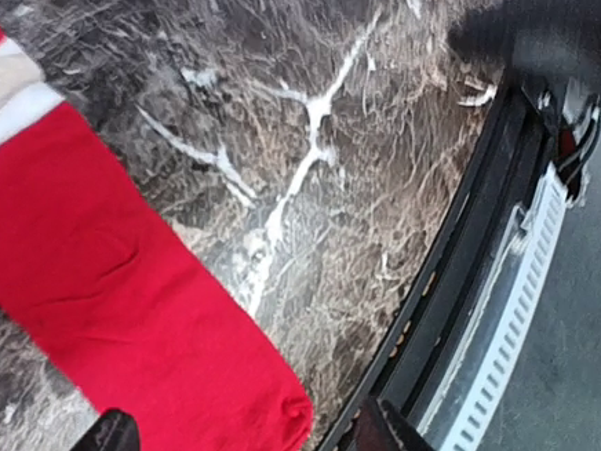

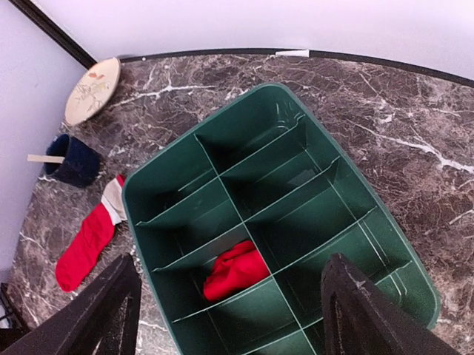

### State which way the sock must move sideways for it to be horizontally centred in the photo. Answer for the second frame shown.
right

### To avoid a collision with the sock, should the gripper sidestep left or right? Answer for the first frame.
right

